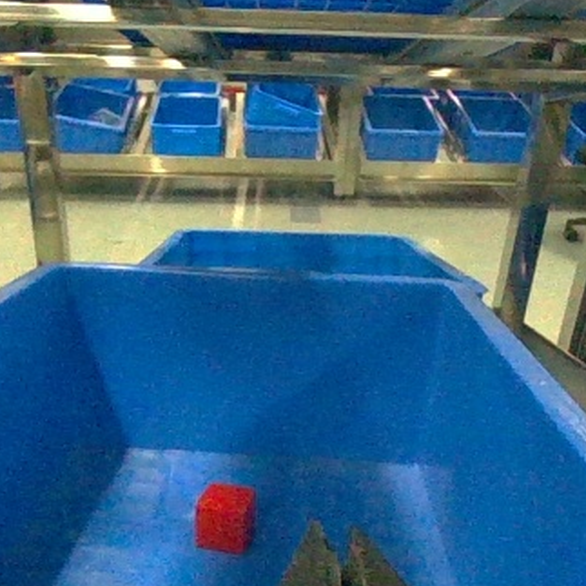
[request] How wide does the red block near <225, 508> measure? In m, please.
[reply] 0.041 m
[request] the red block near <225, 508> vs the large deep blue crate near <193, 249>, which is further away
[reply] the large deep blue crate
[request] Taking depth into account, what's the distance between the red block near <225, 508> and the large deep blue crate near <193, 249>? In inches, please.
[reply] 22.2 in
